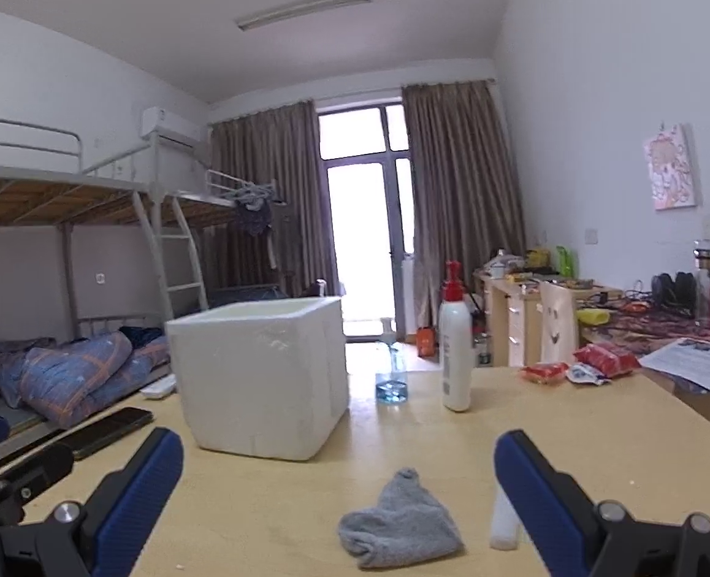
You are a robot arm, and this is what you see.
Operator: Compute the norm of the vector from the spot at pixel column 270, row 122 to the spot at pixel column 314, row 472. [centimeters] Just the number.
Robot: 421
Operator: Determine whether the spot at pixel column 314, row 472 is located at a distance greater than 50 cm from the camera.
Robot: No
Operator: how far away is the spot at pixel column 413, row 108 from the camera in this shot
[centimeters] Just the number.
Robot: 361
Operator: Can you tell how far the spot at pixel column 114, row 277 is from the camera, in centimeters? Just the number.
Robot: 266
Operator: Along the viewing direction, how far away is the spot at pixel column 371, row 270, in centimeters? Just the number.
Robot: 403
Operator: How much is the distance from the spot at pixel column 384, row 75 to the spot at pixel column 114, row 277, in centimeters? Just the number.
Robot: 338
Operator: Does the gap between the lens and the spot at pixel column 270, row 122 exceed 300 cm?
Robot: Yes
